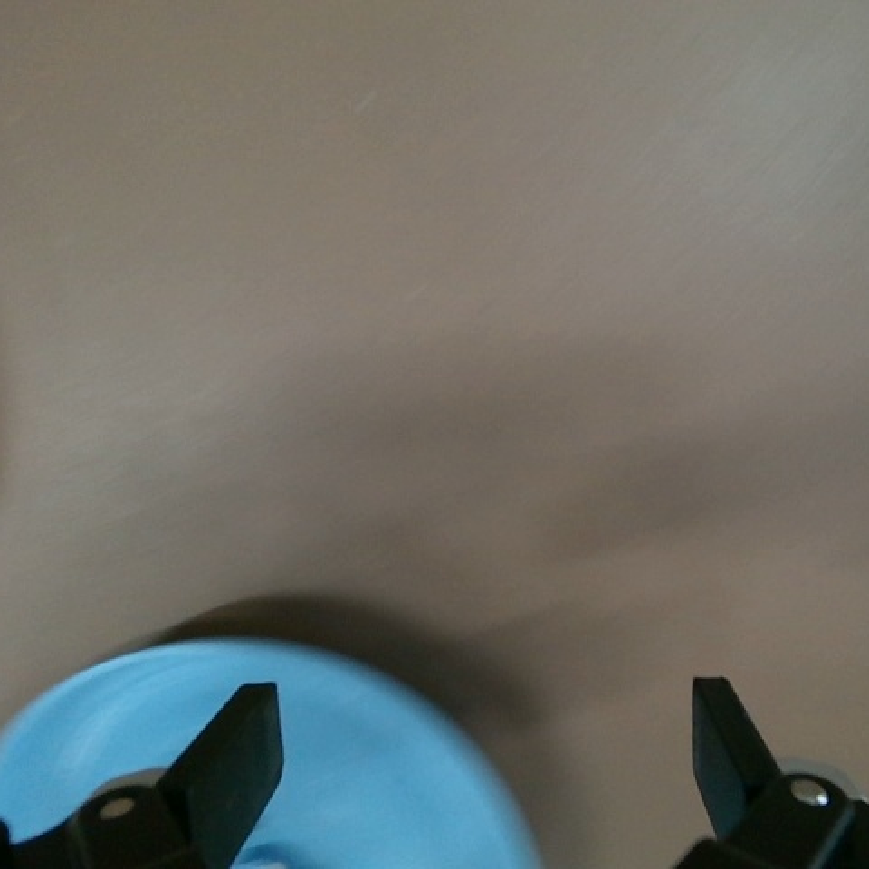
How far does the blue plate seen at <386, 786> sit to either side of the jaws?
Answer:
4 cm left
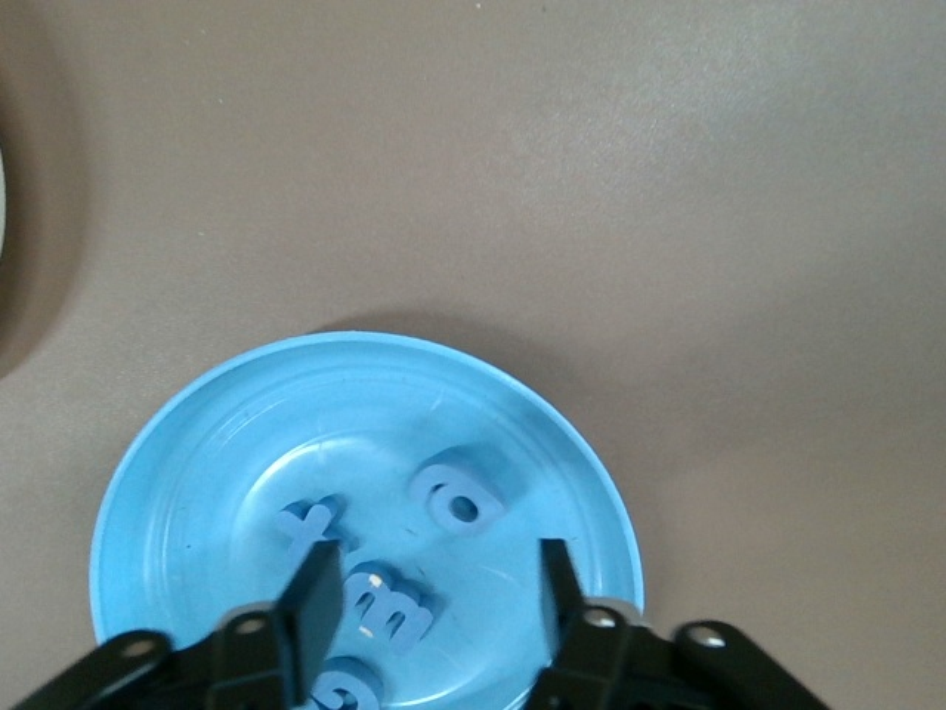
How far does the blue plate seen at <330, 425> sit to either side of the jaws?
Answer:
4 cm left
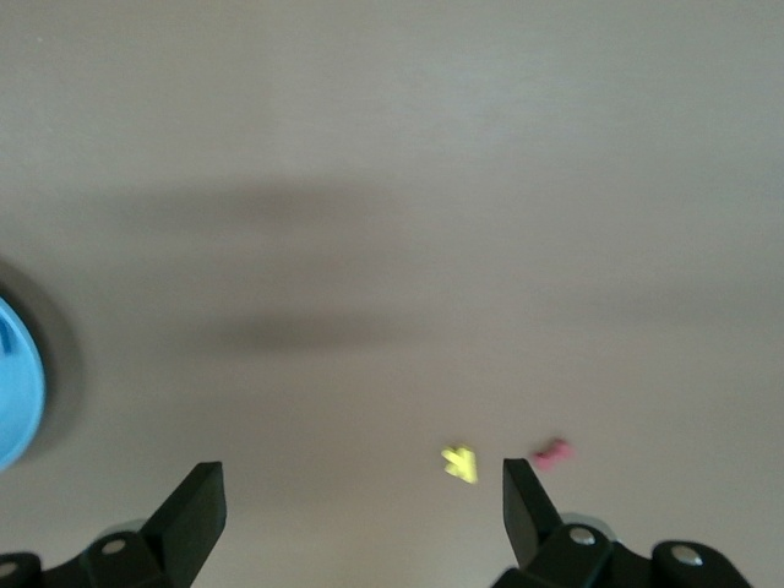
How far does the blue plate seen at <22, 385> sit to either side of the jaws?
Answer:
28 cm left
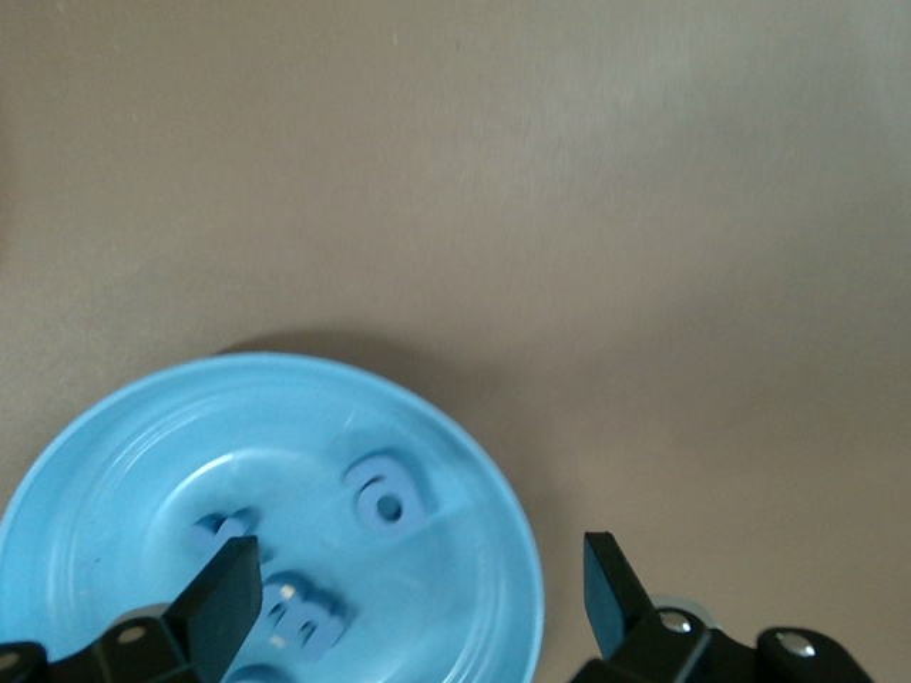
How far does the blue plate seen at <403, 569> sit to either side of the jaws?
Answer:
1 cm left
